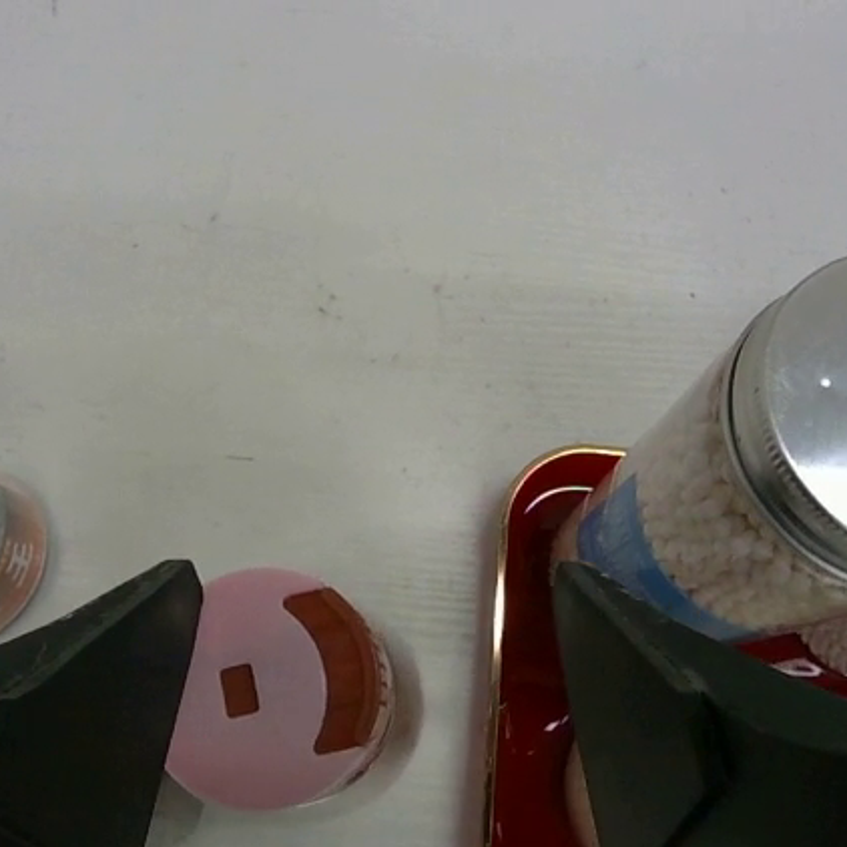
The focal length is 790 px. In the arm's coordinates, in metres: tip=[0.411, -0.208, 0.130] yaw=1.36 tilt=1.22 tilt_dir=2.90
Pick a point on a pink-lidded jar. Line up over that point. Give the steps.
Pink-lidded jar: pixel (271, 685)
Where the gripper would land: (357, 658)
Offset right in the image ≈ -0.019 m
Offset up in the image ≈ -0.018 m
Image right, in the arm's axes = (cos(yaw), sin(yaw)) = (cos(1.36), sin(1.36)) = (0.209, 0.978)
Image up, in the arm's axes = (-sin(yaw), cos(yaw)) = (-0.978, 0.209)
Move = offset right × image right + offset up × image up = -0.019 × (0.209, 0.978) + (-0.018) × (-0.978, 0.209) = (0.014, -0.022) m
New position = tip + move = (0.411, -0.208) + (0.014, -0.022) = (0.425, -0.230) m
Distance to move = √(0.014² + (-0.022)²) = 0.026 m
Lined up before the move (within 0.02 m)? 0.026 ≥ 0.02, so no
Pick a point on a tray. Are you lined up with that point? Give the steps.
Tray: pixel (522, 803)
Where the gripper would land: (357, 658)
Offset right in the image ≈ 0.052 m
Offset up in the image ≈ -0.045 m
Image right, in the arm's axes = (cos(yaw), sin(yaw)) = (cos(1.36), sin(1.36)) = (0.209, 0.978)
Image up, in the arm's axes = (-sin(yaw), cos(yaw)) = (-0.978, 0.209)
Move = offset right × image right + offset up × image up = 0.052 × (0.209, 0.978) + (-0.045) × (-0.978, 0.209) = (0.055, 0.041) m
New position = tip + move = (0.411, -0.208) + (0.055, 0.041) = (0.466, -0.167) m
Distance to move = √(0.055² + 0.041²) = 0.069 m
Lined up (within 0.02 m)? 0.069 ≥ 0.02, so no
